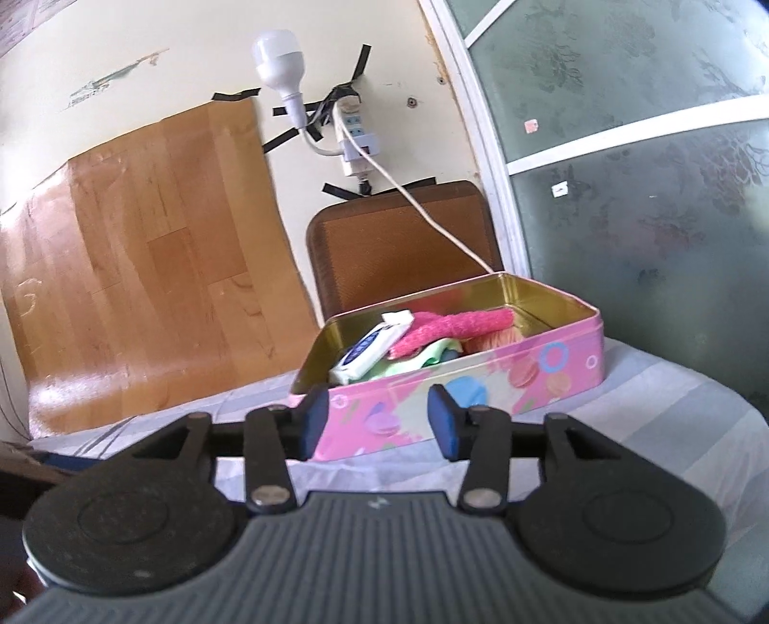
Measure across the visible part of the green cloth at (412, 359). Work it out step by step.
True size ≈ 11.5 cm
Edges: (363, 376), (460, 344)
Size in pixels = sqrt((460 - 363)^2 + (376 - 344)^2) = 102 px
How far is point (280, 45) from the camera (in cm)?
42.8
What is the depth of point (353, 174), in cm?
62.3
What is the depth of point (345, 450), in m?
0.308
